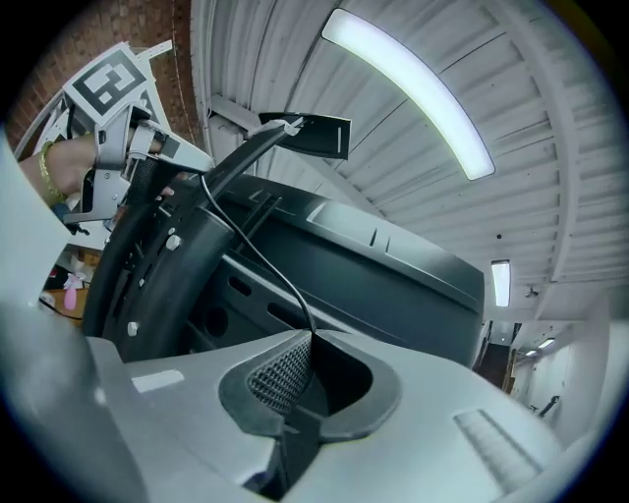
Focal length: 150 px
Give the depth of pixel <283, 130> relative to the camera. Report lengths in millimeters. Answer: Close to 230 millimeters.
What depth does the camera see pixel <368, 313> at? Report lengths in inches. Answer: The depth is 7.7 inches.
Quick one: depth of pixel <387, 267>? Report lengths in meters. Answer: Close to 0.228 meters.
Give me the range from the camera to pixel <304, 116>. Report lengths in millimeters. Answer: About 261 millimeters from the camera.
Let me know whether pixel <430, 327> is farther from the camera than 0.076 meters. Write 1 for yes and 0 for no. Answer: 1
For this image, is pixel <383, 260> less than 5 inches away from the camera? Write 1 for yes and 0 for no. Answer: 0
